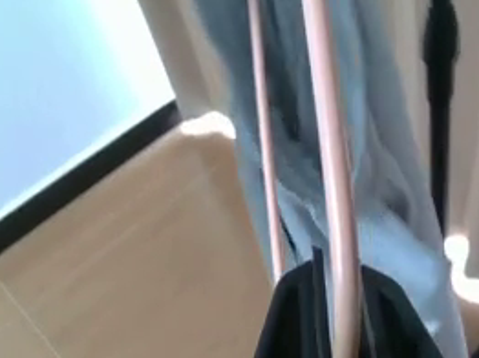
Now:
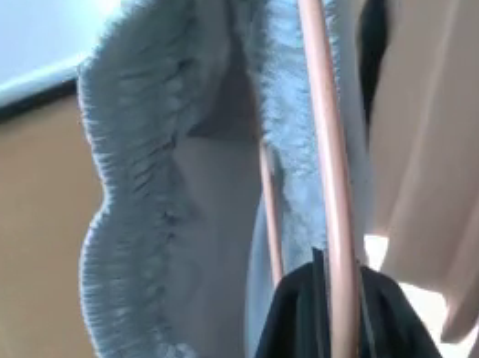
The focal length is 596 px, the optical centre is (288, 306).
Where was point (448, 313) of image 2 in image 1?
out of view
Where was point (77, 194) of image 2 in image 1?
[143, 260]
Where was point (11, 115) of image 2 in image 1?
[65, 198]
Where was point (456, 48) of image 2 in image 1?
out of view
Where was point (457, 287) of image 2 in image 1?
out of view
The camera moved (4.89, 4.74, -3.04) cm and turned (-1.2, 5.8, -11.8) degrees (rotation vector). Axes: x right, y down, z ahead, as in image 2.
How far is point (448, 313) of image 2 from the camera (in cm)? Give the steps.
Match in image 1: out of view, so can't triangulate
Depth by eye ≈ 125.2 cm
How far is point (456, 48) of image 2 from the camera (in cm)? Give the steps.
Match in image 1: out of view, so can't triangulate
Depth by eye ≈ 84.0 cm
